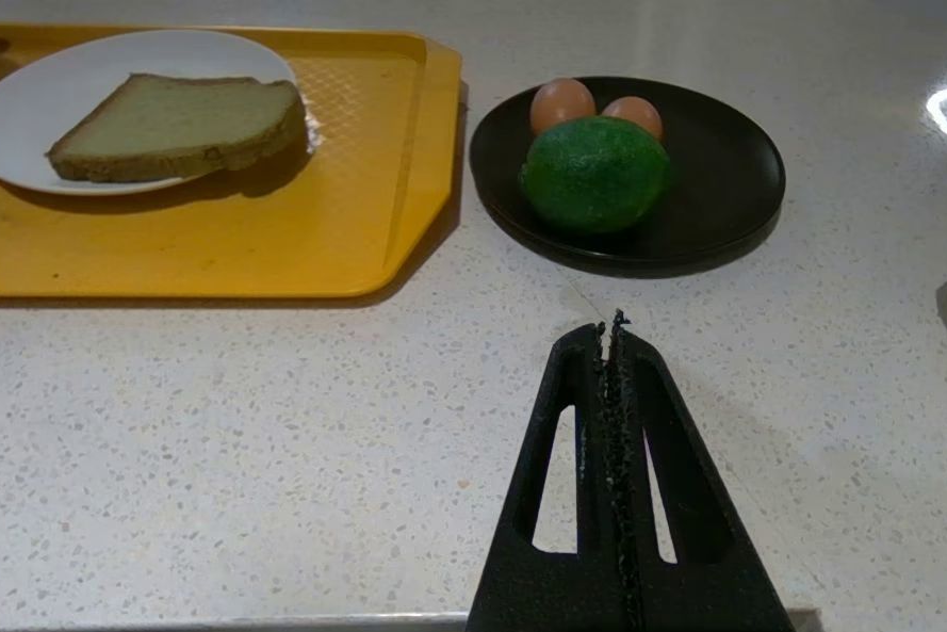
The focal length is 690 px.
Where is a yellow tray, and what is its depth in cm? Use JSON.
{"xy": [280, 230], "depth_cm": 41.2}
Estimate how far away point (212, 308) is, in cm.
37.3
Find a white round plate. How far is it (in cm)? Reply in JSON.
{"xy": [25, 113], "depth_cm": 44.9}
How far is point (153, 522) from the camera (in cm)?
29.3
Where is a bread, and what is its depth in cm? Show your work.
Pixel: (176, 126)
Opposite edges: (72, 127), (305, 127)
Apparent span = 305 − 72 = 233 px
Actual span ≈ 14.2 cm
Depth = focal length × actual span / apparent span = 690 × 14.2 / 233 = 42.1 cm
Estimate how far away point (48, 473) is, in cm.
30.6
